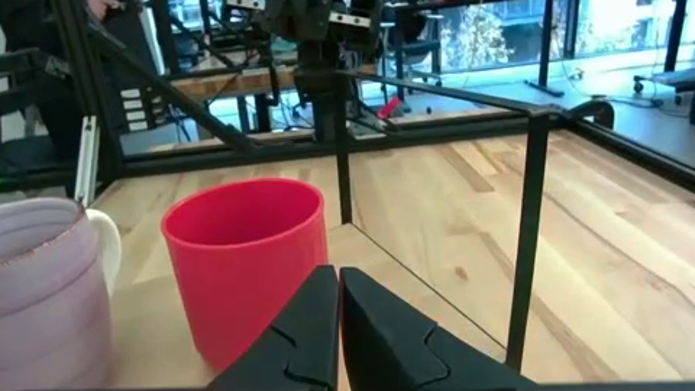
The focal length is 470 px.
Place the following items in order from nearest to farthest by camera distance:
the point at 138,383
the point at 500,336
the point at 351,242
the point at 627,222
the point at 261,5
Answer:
the point at 138,383
the point at 500,336
the point at 351,242
the point at 627,222
the point at 261,5

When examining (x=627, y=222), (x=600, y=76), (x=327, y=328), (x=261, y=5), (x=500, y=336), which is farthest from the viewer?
(x=600, y=76)

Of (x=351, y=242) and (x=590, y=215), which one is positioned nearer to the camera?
(x=351, y=242)

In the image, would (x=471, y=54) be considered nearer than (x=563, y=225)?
No

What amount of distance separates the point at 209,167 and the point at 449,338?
2.346 feet

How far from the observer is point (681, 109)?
11.963 feet

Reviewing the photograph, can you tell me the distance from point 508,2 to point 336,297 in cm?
463.5

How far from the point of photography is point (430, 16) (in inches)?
176.62

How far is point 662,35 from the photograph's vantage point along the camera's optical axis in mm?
4439

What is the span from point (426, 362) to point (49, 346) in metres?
0.210

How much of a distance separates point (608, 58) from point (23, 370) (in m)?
5.355

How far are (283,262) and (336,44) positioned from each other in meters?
0.410

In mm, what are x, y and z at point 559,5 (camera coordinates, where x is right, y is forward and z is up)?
(1952, 4567, 1762)

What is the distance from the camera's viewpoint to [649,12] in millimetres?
4469

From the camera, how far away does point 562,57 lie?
4729 millimetres

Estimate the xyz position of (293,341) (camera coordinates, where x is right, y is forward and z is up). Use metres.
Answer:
(-0.008, 0.068, -0.021)

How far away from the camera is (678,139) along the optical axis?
3.070 m

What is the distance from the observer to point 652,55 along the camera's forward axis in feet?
14.976

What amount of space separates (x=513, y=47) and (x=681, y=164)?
4.562 metres

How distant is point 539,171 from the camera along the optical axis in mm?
218

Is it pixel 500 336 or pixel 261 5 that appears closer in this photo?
pixel 500 336

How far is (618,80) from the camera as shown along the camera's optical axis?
173.95 inches

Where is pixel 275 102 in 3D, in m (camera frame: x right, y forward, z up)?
(-0.260, 1.689, 0.335)
